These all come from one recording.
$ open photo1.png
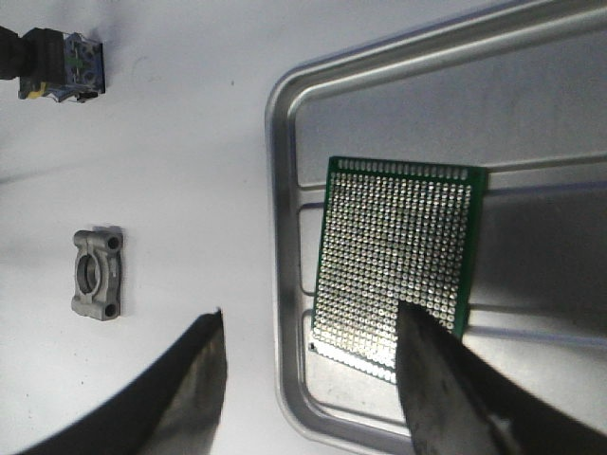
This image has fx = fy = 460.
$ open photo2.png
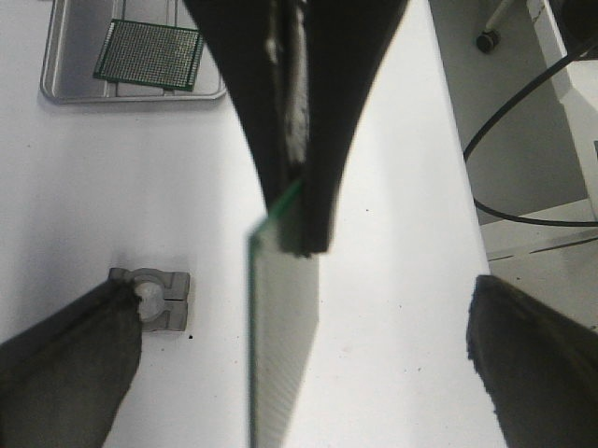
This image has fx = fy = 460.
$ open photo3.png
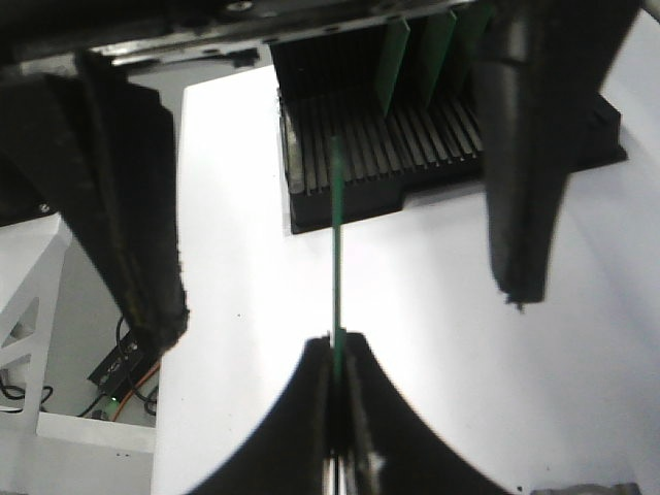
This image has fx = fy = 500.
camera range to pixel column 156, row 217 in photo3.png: 119 mm
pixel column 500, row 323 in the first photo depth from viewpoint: 153 mm
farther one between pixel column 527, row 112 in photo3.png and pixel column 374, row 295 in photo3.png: pixel column 374, row 295 in photo3.png
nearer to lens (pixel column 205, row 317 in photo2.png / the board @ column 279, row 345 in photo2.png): the board @ column 279, row 345 in photo2.png
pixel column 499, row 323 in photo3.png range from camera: 327 mm
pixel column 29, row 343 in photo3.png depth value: 518 mm
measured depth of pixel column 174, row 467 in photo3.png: 318 mm
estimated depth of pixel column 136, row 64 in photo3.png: 108 mm
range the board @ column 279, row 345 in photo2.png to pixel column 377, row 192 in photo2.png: 267 mm
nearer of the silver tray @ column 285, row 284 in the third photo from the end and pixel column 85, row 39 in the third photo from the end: the silver tray @ column 285, row 284 in the third photo from the end
